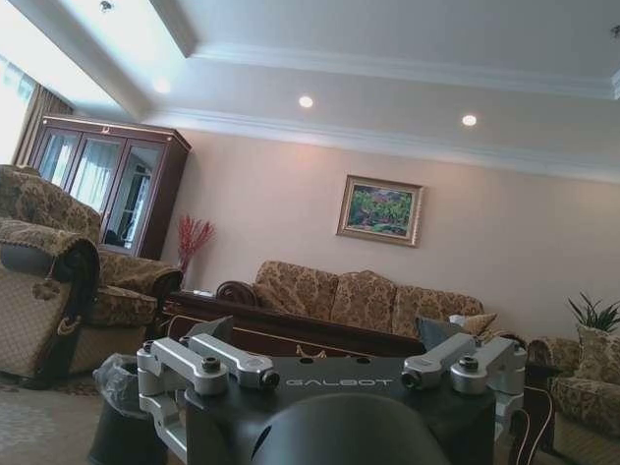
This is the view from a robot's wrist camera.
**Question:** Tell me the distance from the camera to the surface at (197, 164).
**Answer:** 13.5 feet.

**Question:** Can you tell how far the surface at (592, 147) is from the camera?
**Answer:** 11.4 feet.

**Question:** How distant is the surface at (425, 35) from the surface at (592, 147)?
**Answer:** 6.6 feet.

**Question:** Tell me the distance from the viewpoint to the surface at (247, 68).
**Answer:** 10.9 feet.

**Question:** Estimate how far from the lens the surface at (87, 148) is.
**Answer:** 12.7 feet.

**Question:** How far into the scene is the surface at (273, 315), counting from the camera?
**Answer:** 5.4 feet.

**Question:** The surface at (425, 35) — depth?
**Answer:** 8.9 feet.

